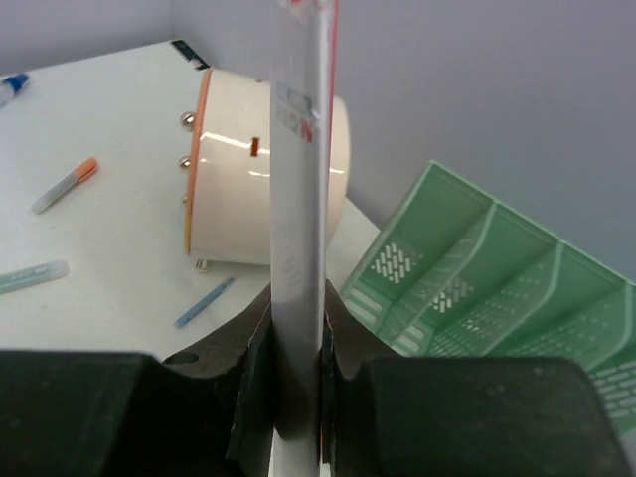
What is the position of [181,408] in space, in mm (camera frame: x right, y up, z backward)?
(-16, -19, -45)

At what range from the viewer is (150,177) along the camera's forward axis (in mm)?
649

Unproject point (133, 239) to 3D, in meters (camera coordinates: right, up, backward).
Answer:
(-0.276, 0.006, -0.579)

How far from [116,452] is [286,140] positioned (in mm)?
61

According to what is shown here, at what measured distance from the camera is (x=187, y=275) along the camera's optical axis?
57.1cm

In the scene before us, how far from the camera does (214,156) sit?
399mm

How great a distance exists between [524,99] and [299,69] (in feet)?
1.586

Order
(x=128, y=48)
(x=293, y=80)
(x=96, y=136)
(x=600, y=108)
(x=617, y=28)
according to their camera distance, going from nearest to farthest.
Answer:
(x=293, y=80)
(x=617, y=28)
(x=600, y=108)
(x=96, y=136)
(x=128, y=48)

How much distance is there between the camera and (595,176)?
0.446 meters

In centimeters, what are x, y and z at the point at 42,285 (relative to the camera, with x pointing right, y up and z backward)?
(-36.5, -5.5, -50.9)

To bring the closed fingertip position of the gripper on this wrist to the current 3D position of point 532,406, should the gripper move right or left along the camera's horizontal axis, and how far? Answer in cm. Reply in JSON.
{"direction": "right", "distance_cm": 2.4}

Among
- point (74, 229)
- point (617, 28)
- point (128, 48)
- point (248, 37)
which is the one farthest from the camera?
point (128, 48)

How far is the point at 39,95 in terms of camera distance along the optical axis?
0.681m

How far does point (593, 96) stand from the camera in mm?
413

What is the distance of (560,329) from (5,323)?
677 mm

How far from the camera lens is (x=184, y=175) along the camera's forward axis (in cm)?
67.0

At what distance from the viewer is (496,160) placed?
0.521 meters

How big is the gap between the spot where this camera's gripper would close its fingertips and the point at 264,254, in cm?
34.9

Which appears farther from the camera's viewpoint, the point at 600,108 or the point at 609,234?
the point at 609,234

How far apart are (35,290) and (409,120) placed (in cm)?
57.1

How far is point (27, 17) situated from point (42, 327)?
22.12 inches

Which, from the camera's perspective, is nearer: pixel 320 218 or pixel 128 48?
pixel 320 218

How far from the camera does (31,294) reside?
500mm

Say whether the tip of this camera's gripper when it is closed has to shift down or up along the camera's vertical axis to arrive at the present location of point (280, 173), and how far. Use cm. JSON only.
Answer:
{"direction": "up", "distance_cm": 3.1}

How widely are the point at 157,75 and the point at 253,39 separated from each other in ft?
0.721

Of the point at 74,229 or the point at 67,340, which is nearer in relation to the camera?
the point at 67,340

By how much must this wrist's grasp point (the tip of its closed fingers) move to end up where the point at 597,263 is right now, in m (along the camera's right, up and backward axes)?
(0.299, -0.004, -0.254)
